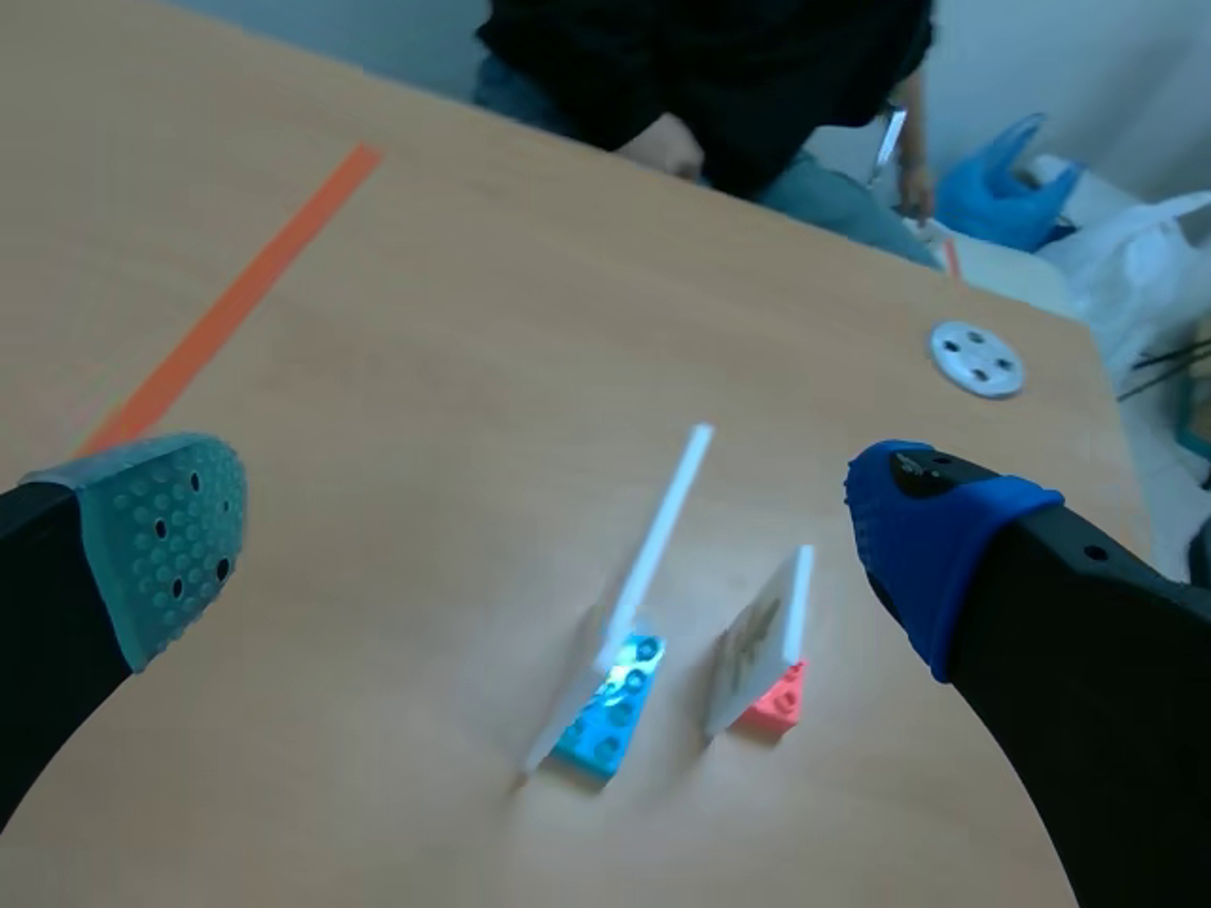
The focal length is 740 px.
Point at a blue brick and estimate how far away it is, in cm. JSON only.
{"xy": [615, 702], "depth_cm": 32.8}
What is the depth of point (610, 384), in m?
0.452
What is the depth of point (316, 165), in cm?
50.9
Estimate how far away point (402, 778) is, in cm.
30.4
